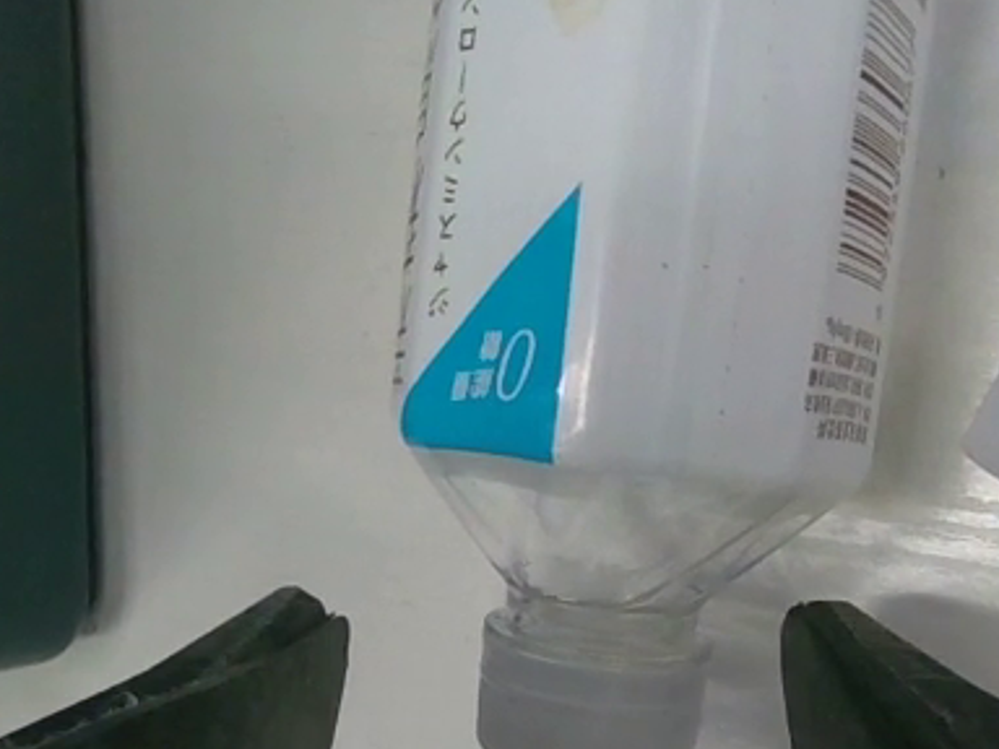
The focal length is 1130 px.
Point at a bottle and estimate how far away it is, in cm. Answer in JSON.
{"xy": [680, 6], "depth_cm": 11.5}
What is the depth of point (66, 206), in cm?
23.8
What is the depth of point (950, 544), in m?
0.154
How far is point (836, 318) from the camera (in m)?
0.123
